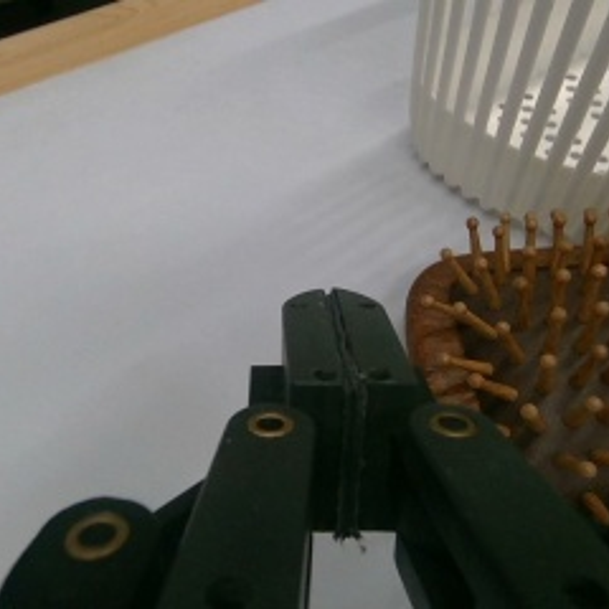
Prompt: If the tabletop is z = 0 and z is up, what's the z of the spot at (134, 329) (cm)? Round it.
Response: 0 centimeters

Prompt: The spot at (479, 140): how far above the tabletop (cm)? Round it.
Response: 3 centimeters

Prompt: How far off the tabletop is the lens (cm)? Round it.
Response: 14 centimeters

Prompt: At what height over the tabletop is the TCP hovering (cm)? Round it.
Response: 4 centimeters

